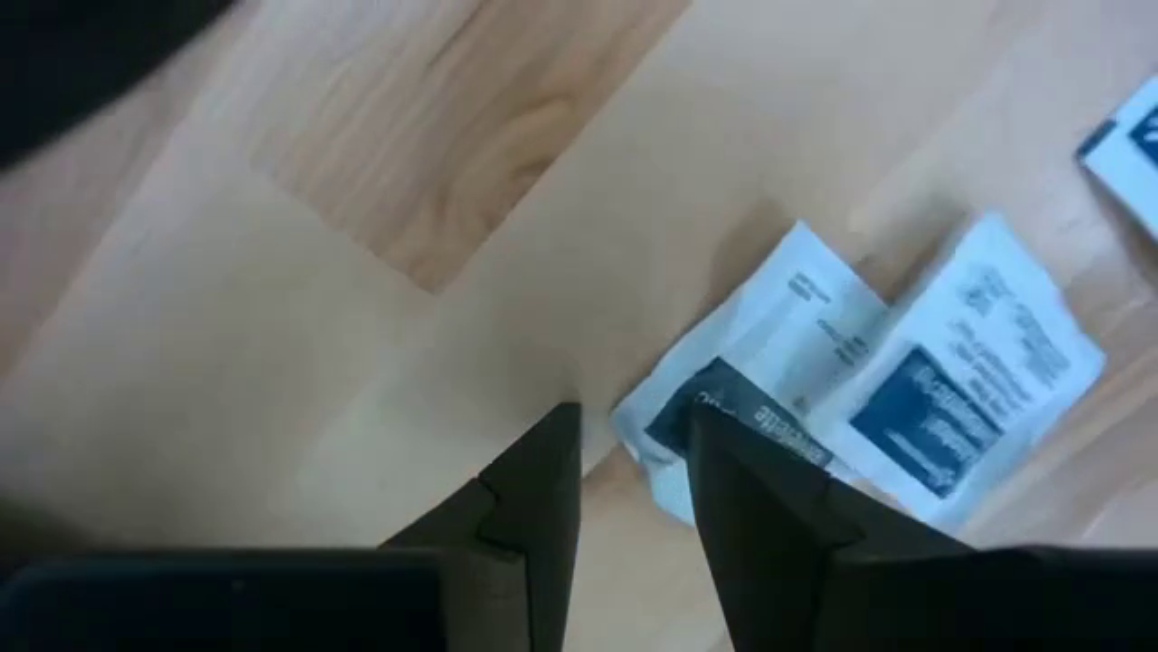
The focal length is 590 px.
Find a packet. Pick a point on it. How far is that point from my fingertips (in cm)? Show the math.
Where the fingertips would meet: at (637, 434), depth: about 11.0 cm
Packet: at (943, 410), depth: about 11.2 cm
Ahead = object depth - fingertip depth = 11.2 - 11.0 = 0.2 cm
Right of the fingertips: about 6.0 cm
Down from the fingertips: about -0.4 cm
Total distance = sqrt(ahead^2 + right^2 + down^2) = sqrt(0.2^2 + 6.0^2 + (-0.4)^2) = 6.0 cm
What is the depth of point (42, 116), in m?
0.08
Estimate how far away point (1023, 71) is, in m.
0.09
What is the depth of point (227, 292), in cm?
9.1
